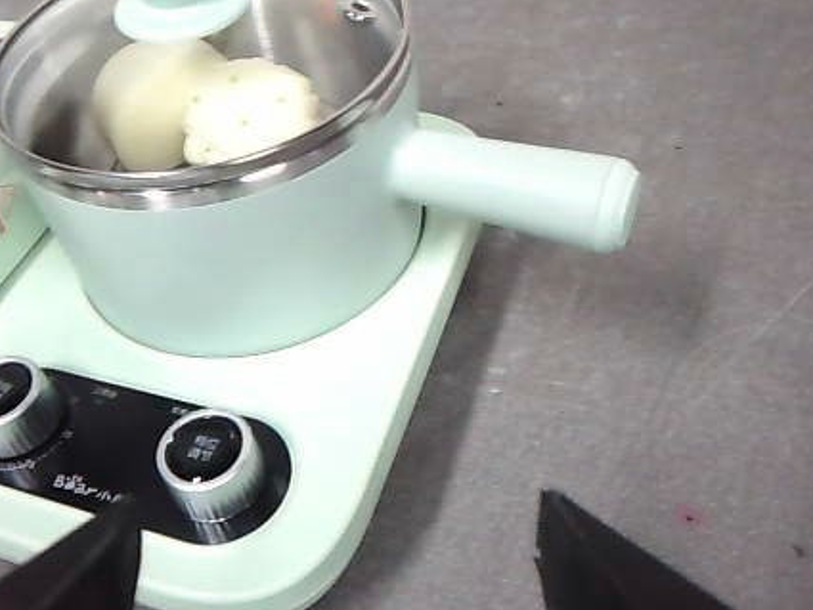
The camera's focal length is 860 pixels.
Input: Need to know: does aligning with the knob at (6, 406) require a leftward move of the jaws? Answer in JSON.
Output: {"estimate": true}
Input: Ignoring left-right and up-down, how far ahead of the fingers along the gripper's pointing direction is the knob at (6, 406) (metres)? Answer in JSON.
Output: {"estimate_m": 0.171}
